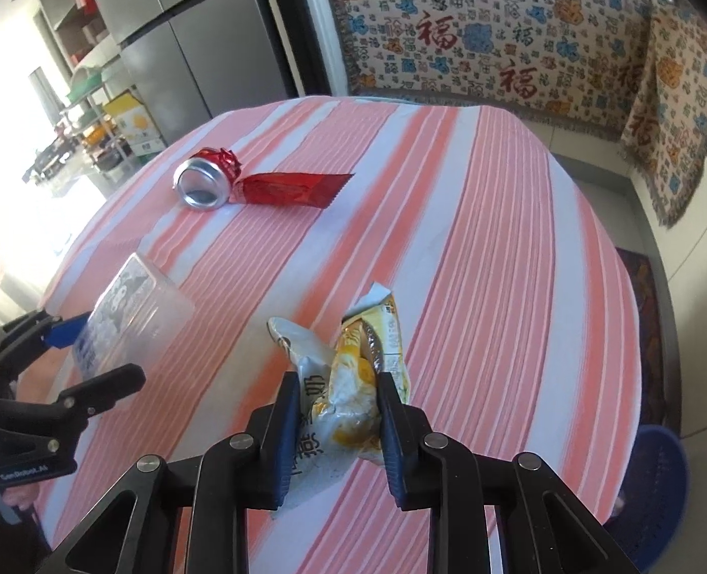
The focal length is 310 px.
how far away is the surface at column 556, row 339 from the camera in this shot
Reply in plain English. The depth of the surface at column 556, row 339 is 16.1 centimetres.
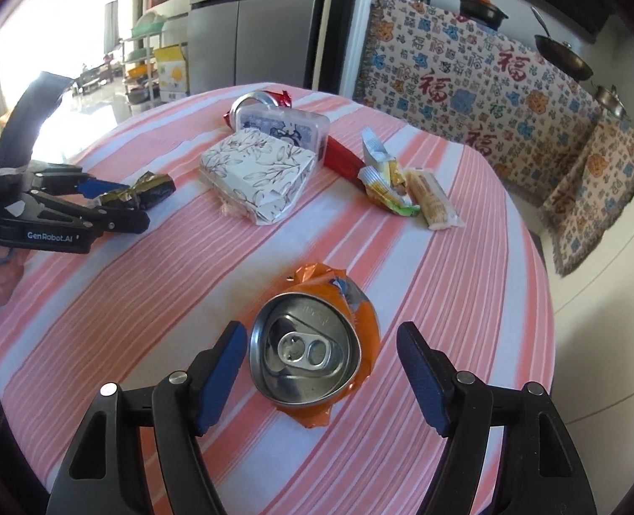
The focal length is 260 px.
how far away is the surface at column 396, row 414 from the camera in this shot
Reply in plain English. The depth of the surface at column 396, row 414 is 12.3 centimetres.
